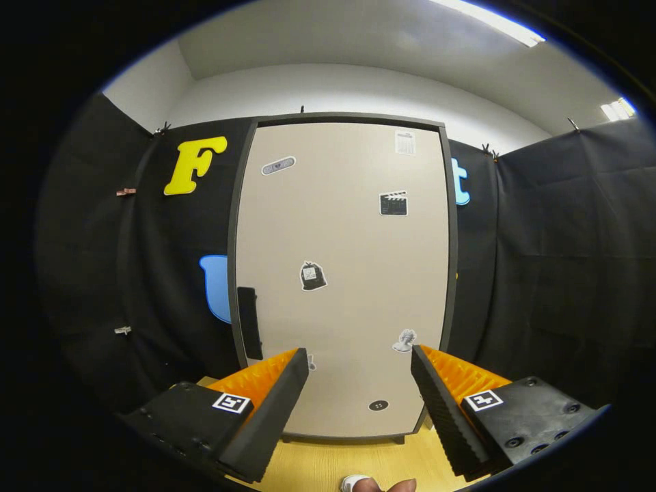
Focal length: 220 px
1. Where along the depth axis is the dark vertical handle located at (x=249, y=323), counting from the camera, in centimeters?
Approx. 35.1 centimeters.
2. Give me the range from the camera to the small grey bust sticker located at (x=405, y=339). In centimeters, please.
Approx. 33.5 centimeters.
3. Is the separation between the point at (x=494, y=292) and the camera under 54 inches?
Yep.
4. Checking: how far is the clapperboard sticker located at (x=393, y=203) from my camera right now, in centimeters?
Approx. 34.0 centimeters.
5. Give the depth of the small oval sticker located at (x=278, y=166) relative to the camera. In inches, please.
Approx. 14.2 inches.
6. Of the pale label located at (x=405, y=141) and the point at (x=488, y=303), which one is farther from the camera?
The point at (x=488, y=303).
